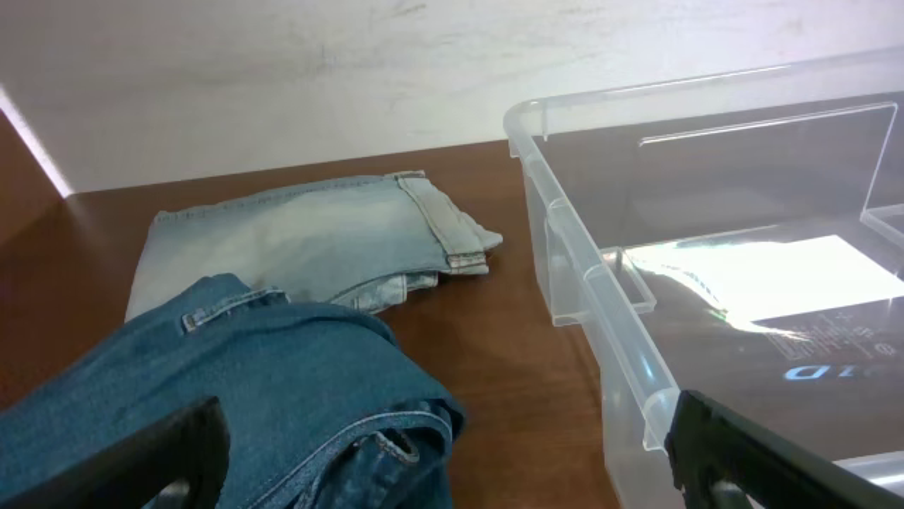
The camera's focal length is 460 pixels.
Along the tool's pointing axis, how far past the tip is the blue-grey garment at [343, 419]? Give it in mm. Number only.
73

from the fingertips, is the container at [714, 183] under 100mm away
Nope

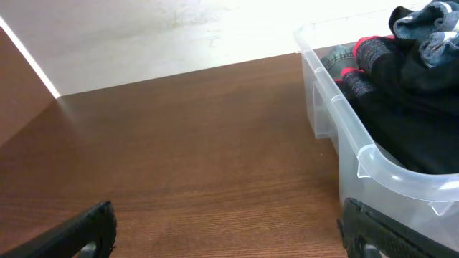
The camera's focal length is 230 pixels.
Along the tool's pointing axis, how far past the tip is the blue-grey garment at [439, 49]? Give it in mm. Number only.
127

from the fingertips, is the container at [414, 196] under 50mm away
Nope

